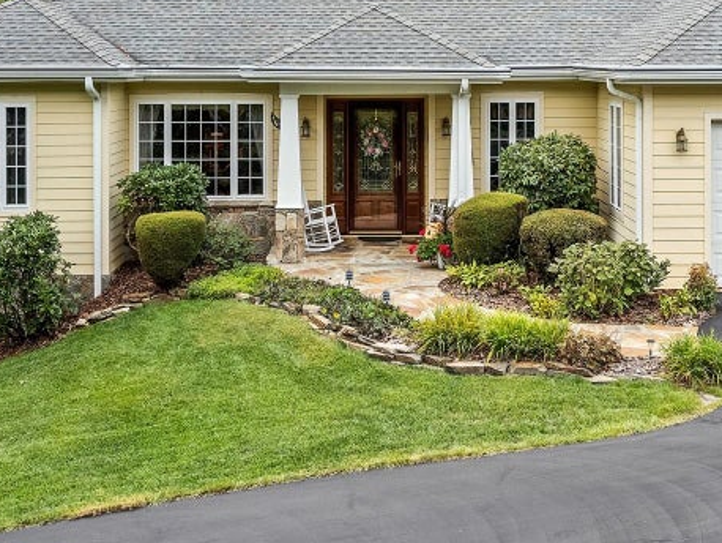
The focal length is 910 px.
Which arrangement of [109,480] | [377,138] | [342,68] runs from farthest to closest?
[377,138]
[342,68]
[109,480]

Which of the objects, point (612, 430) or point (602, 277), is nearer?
point (612, 430)

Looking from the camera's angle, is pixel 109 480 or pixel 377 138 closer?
pixel 109 480

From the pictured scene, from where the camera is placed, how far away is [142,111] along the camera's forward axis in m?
14.9

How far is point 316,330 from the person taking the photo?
10.7m

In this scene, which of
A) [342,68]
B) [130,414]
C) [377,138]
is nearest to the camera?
[130,414]

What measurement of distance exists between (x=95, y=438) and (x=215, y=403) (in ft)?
3.77

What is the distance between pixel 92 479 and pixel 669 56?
8869 millimetres

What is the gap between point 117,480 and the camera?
767cm

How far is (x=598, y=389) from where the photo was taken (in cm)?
883

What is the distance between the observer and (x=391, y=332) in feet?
34.2

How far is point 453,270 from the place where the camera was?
12787 mm

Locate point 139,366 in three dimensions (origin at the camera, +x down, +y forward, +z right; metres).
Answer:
(1.04, 10.49, -2.47)

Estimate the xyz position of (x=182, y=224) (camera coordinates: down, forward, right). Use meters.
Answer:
(-0.69, 13.02, -2.52)

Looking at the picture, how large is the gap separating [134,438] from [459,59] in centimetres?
821

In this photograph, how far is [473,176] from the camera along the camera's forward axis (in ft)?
50.8

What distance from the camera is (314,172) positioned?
51.9 ft

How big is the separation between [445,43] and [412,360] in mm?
6877

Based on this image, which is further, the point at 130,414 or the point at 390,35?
the point at 390,35

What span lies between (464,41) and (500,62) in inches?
39.5

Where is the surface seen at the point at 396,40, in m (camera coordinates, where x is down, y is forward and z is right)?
(-3.83, 14.72, 0.60)

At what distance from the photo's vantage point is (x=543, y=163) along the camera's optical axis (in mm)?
13709

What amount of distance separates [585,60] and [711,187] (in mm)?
3546
